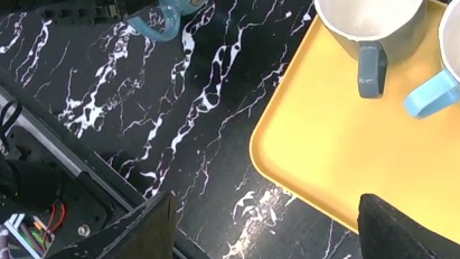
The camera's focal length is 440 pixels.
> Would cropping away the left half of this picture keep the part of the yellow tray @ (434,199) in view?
yes
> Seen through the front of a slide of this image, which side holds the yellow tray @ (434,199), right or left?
right
